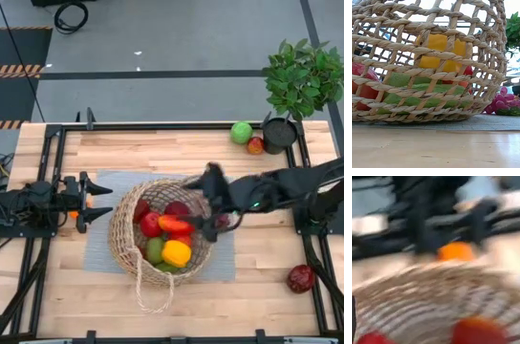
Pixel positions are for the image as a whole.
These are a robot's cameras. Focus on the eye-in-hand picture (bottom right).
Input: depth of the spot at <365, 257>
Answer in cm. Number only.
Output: 62.3
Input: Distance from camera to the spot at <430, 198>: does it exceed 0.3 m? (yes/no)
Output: yes
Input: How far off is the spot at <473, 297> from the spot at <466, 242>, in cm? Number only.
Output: 8.4
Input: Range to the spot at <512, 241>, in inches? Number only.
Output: 25.4
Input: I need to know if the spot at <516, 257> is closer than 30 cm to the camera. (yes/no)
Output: no
